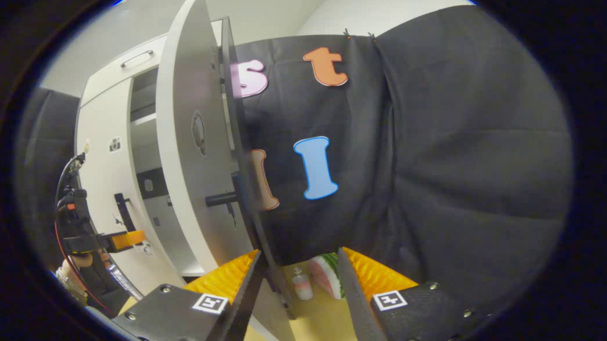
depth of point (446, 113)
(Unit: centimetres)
47.6cm.
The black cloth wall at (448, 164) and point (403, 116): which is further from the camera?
Point (403, 116).
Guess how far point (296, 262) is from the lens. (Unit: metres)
0.699m.
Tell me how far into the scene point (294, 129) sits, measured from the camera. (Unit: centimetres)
69.7cm.
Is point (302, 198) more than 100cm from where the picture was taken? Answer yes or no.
No.
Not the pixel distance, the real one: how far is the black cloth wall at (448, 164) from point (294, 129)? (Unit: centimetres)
59.5cm.
